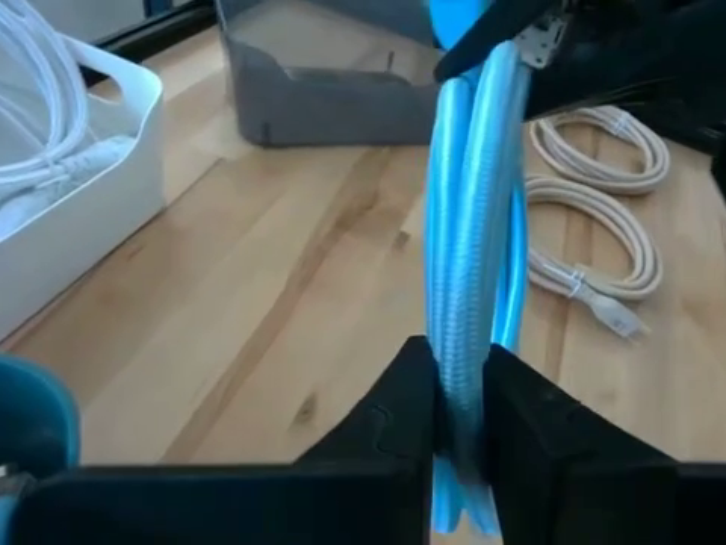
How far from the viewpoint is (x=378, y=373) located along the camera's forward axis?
0.277 meters

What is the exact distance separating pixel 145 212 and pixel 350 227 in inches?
5.13

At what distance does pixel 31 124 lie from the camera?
29.6 cm

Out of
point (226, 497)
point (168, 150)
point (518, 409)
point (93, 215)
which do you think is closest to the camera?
point (226, 497)

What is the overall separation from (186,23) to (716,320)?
0.538 meters

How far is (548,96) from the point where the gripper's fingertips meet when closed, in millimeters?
71

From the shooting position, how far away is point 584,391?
286mm

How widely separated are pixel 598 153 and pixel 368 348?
35.4cm

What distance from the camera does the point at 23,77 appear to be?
0.300 m

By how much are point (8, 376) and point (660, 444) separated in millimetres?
311

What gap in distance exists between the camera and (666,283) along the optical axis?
365mm

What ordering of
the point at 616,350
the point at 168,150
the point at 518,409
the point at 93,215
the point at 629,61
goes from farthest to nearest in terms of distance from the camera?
the point at 168,150, the point at 616,350, the point at 93,215, the point at 629,61, the point at 518,409

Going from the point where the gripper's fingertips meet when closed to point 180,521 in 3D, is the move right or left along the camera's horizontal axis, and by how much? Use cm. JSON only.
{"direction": "left", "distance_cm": 3.5}

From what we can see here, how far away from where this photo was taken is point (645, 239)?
0.372 meters

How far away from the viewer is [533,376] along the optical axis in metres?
0.083

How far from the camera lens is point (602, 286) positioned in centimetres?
33.0

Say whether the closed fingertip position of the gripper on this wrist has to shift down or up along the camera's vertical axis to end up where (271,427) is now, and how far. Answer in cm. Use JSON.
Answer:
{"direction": "down", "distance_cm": 5.6}

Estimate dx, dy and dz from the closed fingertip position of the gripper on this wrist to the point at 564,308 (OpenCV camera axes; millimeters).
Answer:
(120, 5, 223)

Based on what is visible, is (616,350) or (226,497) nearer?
(226,497)

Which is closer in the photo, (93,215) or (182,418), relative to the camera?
(182,418)

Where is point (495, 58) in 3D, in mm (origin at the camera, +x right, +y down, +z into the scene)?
(28, -45, 100)

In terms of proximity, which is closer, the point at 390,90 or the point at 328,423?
the point at 328,423

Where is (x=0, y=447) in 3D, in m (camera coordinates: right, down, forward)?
(-0.135, 0.066, 0.196)

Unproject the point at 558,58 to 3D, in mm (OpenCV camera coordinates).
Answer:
(48, -53, 117)

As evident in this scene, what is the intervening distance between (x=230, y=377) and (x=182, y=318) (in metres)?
0.047

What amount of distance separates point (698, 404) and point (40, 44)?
0.450 meters

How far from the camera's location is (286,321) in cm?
29.2
